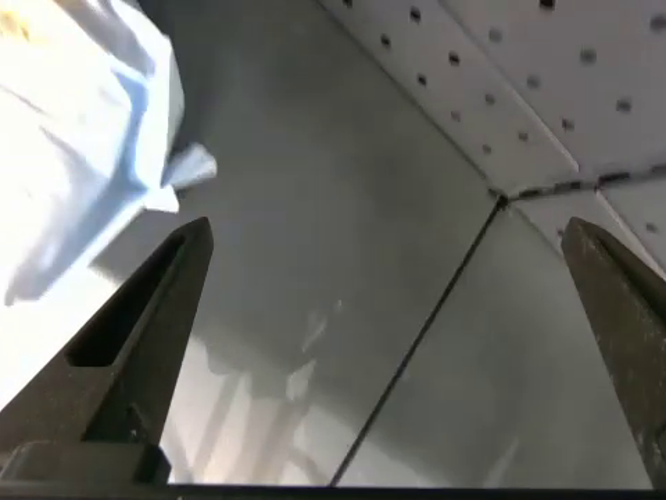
From the lens, the spot at (643,210) is about 21cm away.
A string stretched from the spot at (21,271) to the spot at (142,111) would measure 7cm.
The spot at (11,88) lies at roughly 17cm from the camera.
Measured from the camera, the spot at (365,325) is 23cm away.
In camera coordinates, the spot at (593,422) has a depth of 30cm.
